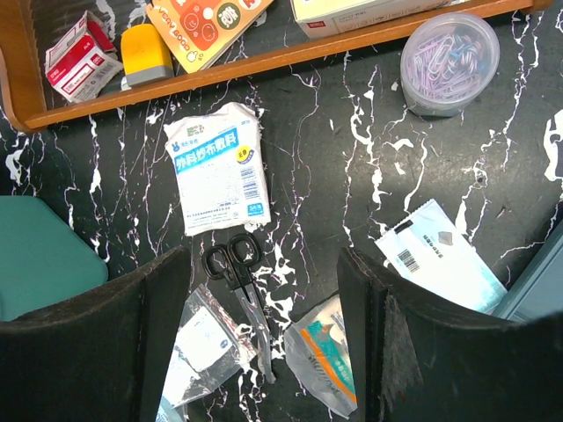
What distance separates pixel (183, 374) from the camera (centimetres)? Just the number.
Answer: 35
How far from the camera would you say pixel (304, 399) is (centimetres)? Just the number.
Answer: 33
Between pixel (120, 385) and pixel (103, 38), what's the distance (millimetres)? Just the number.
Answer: 366
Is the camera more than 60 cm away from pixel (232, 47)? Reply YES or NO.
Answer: NO
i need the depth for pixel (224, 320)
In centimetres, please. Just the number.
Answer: 35
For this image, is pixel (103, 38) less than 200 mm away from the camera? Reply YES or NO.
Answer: NO
